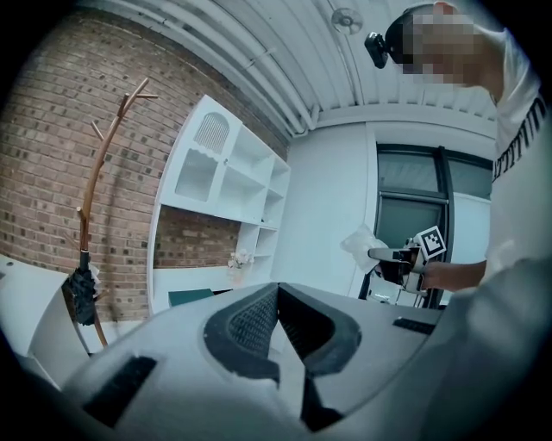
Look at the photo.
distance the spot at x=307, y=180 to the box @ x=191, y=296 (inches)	62.0
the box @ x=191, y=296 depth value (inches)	21.4
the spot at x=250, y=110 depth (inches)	44.6
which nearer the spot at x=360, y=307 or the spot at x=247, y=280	spot at x=360, y=307
